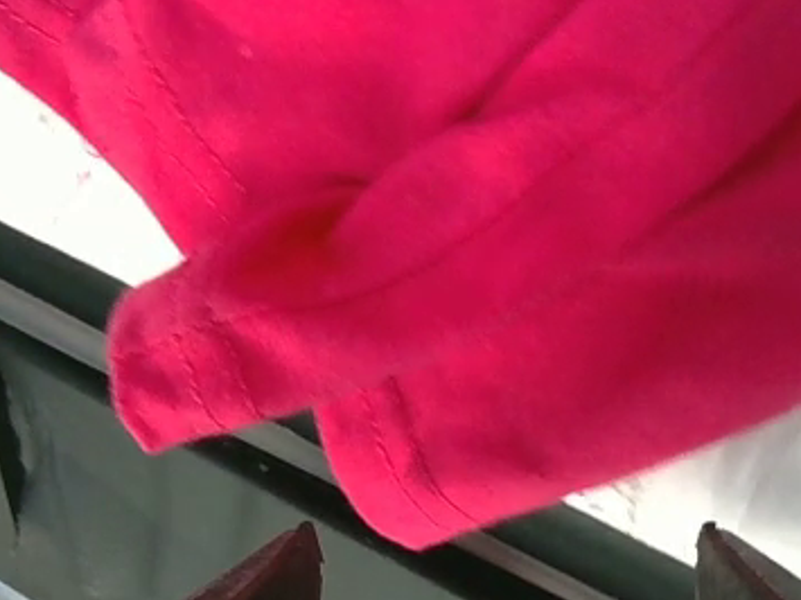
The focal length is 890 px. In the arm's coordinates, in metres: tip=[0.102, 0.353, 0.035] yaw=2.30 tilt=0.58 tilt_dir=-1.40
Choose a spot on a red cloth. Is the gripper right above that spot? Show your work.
Red cloth: pixel (544, 181)
Going straight down, the gripper lands at: (542, 506)
Gap right in the image: about 0.002 m
Gap up in the image: about 0.060 m
Image right, in the arm's axes = (cos(yaw), sin(yaw)) = (cos(2.30), sin(2.30)) = (-0.666, 0.746)
Image up, in the arm's axes = (-sin(yaw), cos(yaw)) = (-0.746, -0.666)
Move = gap right * image right + gap up * image up = 0.002 * (-0.666, 0.746) + 0.060 * (-0.746, -0.666) = (-0.046, -0.038) m
Goal = tip + move = (0.102, 0.353) + (-0.046, -0.038) = (0.056, 0.315) m
Distance to move = sqrt((-0.046)^2 + (-0.038)^2) = 0.060 m
Lined up (within 0.02 m)? 0.060 >= 0.02, so no
